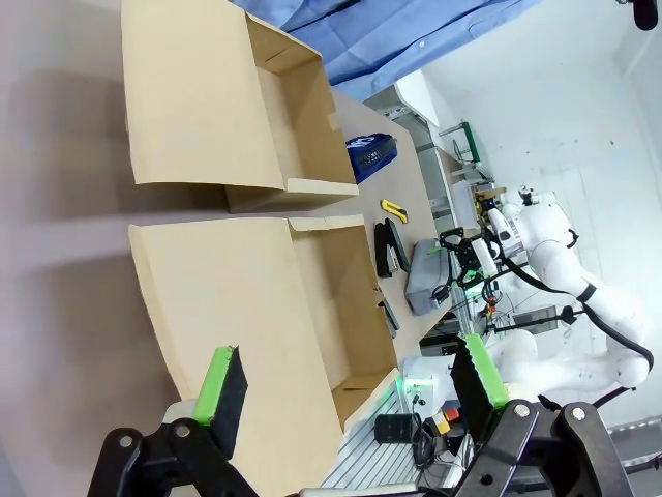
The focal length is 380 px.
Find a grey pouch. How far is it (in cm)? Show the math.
Location: (428, 274)
Opposite edges: (410, 273), (446, 281)
Size in the image = sqrt((446 - 410)^2 + (281 - 273)^2) = 37 px
True size: about 8.9 cm
Depth = focal length * true size / size in the image = 380 * 8.9 / 37 = 91.4 cm
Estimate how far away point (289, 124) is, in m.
0.578
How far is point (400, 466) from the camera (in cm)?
95.0
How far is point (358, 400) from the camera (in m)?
0.456
